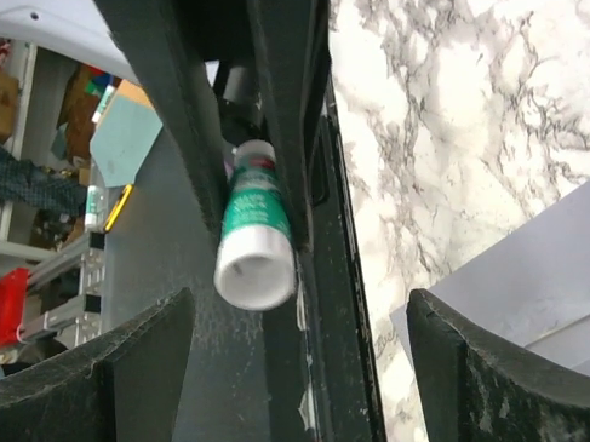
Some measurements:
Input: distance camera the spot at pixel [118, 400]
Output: About 9cm
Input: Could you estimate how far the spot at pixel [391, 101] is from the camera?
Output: About 51cm
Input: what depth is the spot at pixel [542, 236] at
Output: About 36cm
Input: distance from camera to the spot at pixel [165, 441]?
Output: About 12cm
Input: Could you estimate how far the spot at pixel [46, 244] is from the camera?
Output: About 237cm
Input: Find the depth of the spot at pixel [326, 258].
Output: About 51cm
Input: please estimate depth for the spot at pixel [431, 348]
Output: About 12cm
